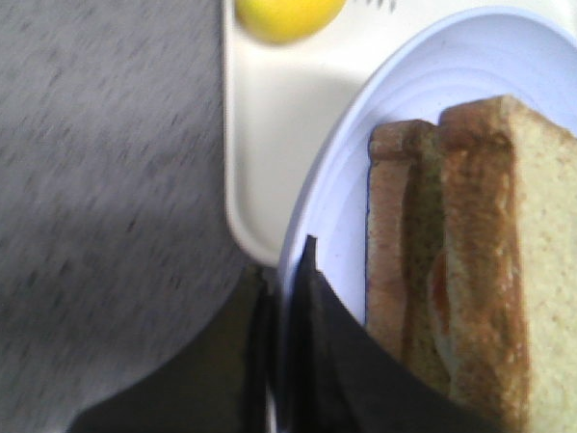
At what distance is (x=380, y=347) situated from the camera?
0.085 m

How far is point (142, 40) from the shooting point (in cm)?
25.1

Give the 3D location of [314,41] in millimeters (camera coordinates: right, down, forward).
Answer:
(17, -115, 309)

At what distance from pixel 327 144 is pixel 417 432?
8.1 cm

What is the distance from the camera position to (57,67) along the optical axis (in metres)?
0.228

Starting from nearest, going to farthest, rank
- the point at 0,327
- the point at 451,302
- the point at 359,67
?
the point at 451,302 → the point at 0,327 → the point at 359,67

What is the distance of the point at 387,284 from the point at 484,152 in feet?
0.190

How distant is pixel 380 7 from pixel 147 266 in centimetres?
25.3

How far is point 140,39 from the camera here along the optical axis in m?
0.251

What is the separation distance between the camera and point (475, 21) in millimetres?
155

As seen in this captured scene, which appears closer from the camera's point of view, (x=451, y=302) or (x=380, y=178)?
(x=451, y=302)

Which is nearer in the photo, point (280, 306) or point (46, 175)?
point (280, 306)

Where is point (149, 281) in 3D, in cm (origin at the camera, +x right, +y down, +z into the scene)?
(-6.7, 3.1, 23.0)

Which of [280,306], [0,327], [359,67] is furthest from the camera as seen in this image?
[359,67]

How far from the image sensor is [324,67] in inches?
12.15

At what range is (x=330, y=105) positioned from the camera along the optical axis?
305mm

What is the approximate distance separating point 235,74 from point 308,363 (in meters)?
0.219

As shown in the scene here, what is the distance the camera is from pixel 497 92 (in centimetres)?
19.5

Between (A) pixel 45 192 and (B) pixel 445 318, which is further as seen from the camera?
(A) pixel 45 192

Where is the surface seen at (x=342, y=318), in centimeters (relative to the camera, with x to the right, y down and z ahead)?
(1.1, 2.0, 9.5)

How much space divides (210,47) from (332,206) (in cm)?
15.5

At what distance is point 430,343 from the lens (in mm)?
155

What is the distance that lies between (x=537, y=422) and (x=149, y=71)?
0.227m
